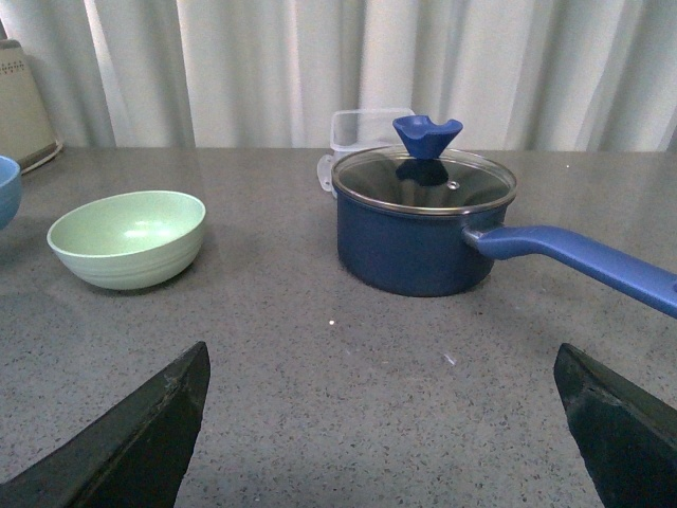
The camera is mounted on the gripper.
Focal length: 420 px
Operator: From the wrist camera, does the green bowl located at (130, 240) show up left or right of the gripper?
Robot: left
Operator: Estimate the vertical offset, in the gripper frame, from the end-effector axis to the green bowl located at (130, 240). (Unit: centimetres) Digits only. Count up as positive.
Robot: -13.5
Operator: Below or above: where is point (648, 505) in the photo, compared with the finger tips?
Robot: below
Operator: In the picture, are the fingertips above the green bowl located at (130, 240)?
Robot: no
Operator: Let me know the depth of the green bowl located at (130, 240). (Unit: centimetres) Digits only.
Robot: 44.1
